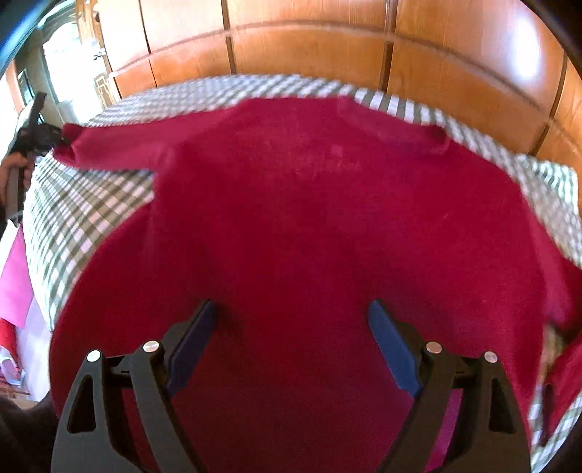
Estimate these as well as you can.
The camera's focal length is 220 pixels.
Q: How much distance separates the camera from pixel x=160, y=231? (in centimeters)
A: 13.3
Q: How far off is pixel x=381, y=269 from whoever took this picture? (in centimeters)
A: 12.0
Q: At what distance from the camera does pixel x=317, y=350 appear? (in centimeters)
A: 9.9
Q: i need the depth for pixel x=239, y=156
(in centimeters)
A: 17.7
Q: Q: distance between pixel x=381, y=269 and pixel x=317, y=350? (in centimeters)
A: 5.7
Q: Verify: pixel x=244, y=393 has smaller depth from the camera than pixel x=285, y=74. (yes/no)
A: yes
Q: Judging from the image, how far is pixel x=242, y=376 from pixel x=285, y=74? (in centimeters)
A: 47.2
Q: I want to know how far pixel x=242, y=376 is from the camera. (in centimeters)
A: 9.1
